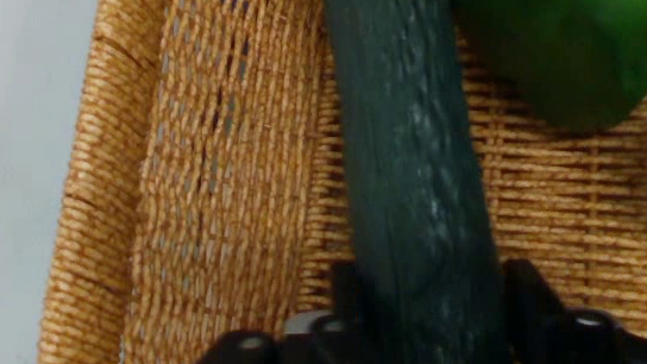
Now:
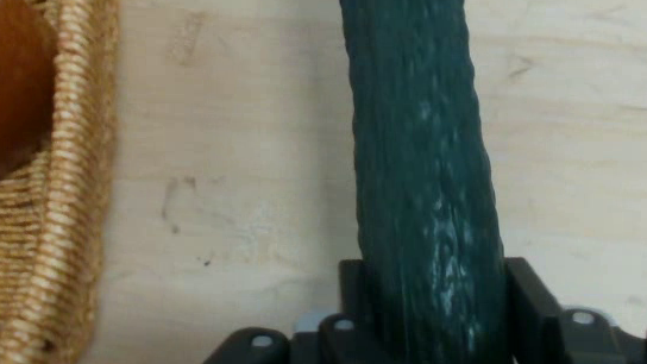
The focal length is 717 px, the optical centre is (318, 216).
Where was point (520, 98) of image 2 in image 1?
out of view
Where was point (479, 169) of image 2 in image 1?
moved
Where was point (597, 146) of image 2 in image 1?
out of view
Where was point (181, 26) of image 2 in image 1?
out of view
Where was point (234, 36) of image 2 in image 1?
out of view
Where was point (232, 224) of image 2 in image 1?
out of view
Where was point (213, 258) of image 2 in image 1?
out of view
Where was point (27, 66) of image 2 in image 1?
out of view
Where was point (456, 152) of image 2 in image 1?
moved
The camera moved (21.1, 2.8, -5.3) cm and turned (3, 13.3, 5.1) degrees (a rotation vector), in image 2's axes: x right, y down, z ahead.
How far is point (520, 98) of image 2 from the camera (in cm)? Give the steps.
Same point in image 1: out of view, so can't triangulate
Depth by eye ≈ 26.3 cm
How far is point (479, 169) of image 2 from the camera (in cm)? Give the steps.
Same point in image 1: it moved, so can't triangulate
Depth by eye ≈ 17.2 cm
